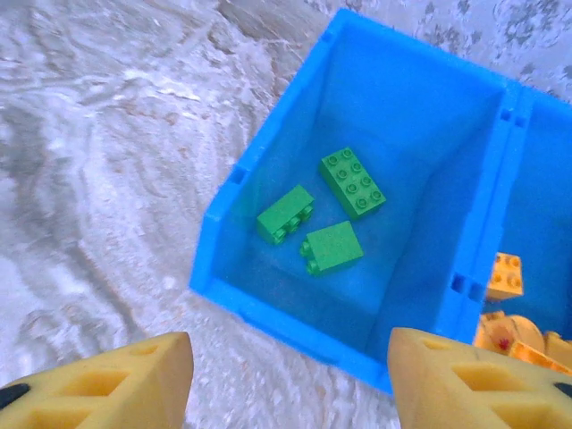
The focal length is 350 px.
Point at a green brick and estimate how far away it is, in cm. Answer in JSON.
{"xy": [281, 219], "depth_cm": 28.7}
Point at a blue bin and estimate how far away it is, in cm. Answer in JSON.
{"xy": [427, 120], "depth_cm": 31.1}
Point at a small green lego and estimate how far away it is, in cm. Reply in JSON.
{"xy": [342, 170], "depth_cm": 31.6}
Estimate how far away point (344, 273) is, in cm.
30.3
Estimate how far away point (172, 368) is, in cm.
7.9
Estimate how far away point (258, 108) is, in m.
0.367
